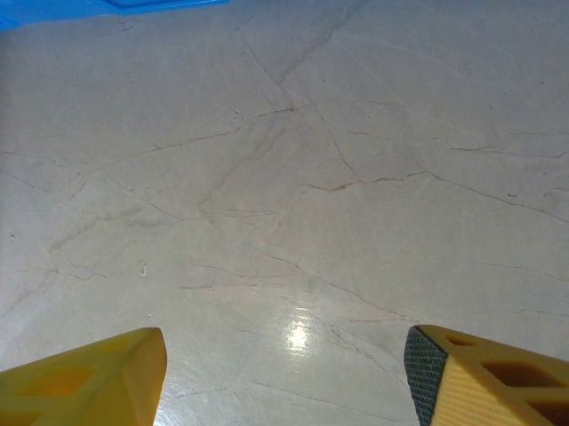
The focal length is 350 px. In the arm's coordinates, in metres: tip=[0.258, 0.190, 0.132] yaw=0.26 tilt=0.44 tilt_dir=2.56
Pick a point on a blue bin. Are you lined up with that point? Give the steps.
Blue bin: at (44, 13)
Where the gripper would land: (346, 246)
Gap right in the picture ≈ -0.170 m
Gap up in the picture ≈ 0.138 m
Picture right, in the arm's axes = (cos(yaw), sin(yaw)) = (cos(0.26), sin(0.26)) = (0.966, 0.257)
Picture up, in the arm's axes = (-sin(yaw), cos(yaw)) = (-0.257, 0.966)
Move = gap right × picture right + gap up × picture up = -0.170 × (0.966, 0.257) + 0.138 × (-0.257, 0.966) = (-0.200, 0.090) m
Target = tip + move = (0.258, 0.190) + (-0.200, 0.090) = (0.058, 0.280) m
Length of the move = √((-0.200)² + 0.090²) = 0.219 m
Lined up (within 0.02 m)? 0.219 ≥ 0.02, so no
